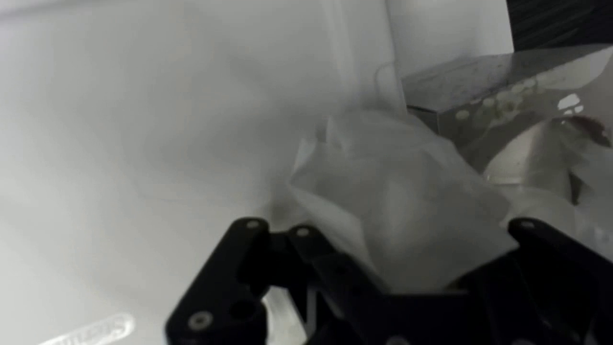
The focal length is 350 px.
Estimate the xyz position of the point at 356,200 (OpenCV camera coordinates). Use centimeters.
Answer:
(1.7, 1.0, 13.1)

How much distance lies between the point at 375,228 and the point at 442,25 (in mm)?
231

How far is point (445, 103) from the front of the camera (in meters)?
0.170

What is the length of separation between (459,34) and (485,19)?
0.029 meters

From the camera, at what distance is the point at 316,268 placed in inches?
3.86

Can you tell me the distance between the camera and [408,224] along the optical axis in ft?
0.396

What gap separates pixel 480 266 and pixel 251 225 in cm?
7.5

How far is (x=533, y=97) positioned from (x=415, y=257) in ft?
0.371

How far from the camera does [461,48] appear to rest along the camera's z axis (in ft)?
0.967

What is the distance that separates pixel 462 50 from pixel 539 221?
21.3 centimetres

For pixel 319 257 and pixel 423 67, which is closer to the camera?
pixel 319 257

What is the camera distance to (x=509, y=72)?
0.634 feet

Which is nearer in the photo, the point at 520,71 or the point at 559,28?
the point at 520,71

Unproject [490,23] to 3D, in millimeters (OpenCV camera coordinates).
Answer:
(154, -128, 299)

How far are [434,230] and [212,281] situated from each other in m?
0.073

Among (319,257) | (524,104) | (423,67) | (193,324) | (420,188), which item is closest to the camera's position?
(193,324)

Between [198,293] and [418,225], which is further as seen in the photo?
[418,225]

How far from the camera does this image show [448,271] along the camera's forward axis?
0.106 meters

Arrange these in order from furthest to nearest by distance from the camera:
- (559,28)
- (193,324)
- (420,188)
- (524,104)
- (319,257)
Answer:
1. (559,28)
2. (524,104)
3. (420,188)
4. (319,257)
5. (193,324)

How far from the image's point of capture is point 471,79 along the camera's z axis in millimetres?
205

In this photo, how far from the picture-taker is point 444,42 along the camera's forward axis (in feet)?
0.944

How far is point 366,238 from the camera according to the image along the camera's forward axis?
0.389 feet

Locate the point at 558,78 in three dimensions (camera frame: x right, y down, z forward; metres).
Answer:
(0.121, -0.046, 0.171)
